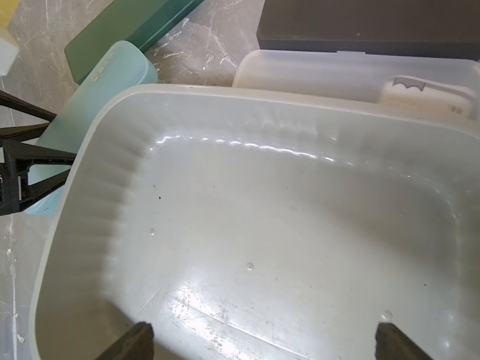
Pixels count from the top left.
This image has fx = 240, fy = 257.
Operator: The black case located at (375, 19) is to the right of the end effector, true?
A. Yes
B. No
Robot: A
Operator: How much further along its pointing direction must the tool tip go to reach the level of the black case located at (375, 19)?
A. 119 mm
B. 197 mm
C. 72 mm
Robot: B
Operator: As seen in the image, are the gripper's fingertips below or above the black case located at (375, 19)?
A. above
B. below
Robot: B
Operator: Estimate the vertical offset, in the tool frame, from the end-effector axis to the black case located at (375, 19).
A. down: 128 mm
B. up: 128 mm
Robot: B
